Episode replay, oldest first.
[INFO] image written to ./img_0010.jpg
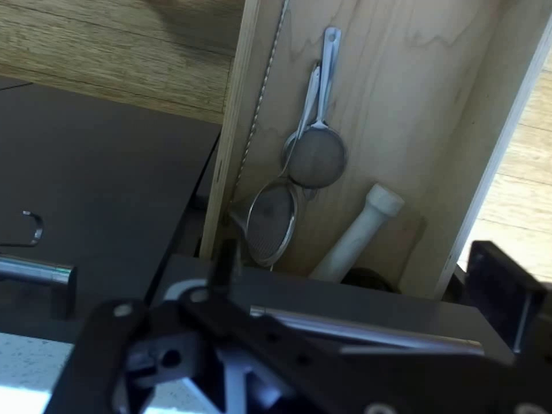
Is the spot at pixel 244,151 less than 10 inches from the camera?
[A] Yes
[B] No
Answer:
B
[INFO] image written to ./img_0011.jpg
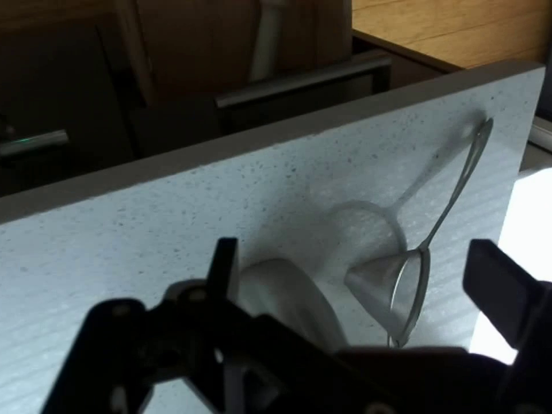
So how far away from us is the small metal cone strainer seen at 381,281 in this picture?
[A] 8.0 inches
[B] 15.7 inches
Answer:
B
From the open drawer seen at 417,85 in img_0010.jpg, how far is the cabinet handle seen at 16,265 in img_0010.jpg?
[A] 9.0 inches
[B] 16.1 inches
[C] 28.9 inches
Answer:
B
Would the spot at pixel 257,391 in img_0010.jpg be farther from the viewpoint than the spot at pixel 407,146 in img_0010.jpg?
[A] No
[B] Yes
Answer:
A
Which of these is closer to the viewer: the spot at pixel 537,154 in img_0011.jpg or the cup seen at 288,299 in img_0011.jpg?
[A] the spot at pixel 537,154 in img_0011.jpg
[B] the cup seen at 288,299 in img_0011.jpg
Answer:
B
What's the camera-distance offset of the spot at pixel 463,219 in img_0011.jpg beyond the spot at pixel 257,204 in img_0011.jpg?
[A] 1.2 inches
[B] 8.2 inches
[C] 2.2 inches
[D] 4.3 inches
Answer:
D
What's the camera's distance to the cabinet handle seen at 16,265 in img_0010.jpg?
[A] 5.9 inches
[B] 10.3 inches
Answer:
B
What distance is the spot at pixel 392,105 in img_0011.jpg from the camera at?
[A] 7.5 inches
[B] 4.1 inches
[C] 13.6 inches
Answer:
C
